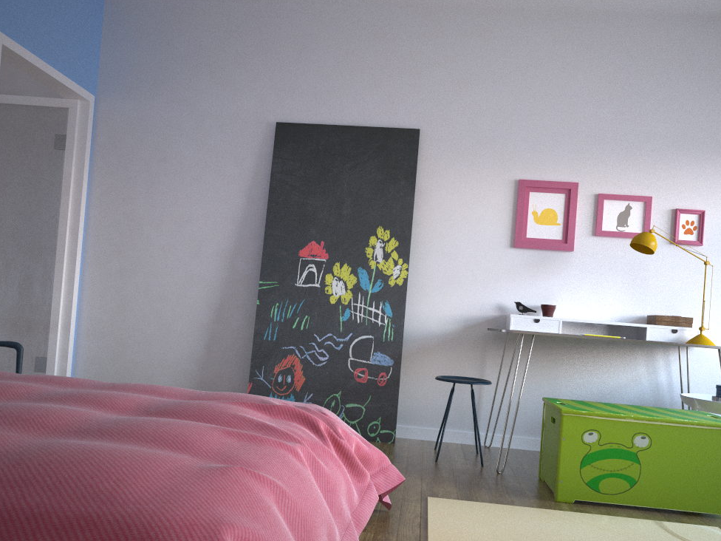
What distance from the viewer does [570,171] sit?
4.23m

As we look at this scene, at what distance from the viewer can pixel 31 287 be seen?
4404mm

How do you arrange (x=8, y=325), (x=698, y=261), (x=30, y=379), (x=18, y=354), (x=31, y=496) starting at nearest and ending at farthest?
(x=31, y=496) < (x=30, y=379) < (x=18, y=354) < (x=698, y=261) < (x=8, y=325)

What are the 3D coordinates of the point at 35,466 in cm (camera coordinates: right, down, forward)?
(-56, 34, 111)

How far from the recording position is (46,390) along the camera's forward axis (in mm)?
1954

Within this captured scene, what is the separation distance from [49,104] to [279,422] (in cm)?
357

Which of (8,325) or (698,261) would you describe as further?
(8,325)

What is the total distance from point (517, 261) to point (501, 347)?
1.85 feet

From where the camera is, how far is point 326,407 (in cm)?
405

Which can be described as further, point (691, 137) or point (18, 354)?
point (691, 137)

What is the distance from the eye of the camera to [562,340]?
163 inches

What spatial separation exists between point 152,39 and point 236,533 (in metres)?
4.26

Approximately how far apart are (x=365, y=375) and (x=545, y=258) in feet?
4.51

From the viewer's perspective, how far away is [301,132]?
173 inches

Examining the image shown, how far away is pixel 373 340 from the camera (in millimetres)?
4101

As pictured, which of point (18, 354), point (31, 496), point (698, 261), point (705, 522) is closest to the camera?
point (31, 496)

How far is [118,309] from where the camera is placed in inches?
176

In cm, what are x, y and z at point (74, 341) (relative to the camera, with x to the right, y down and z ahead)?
(-196, 48, 447)

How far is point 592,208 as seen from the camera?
13.8 ft

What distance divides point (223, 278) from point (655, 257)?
2.80 meters

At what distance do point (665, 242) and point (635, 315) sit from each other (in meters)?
0.50

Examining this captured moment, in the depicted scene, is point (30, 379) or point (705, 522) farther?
point (705, 522)

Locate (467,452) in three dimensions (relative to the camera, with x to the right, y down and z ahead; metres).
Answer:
(0.64, 1.09, 3.86)
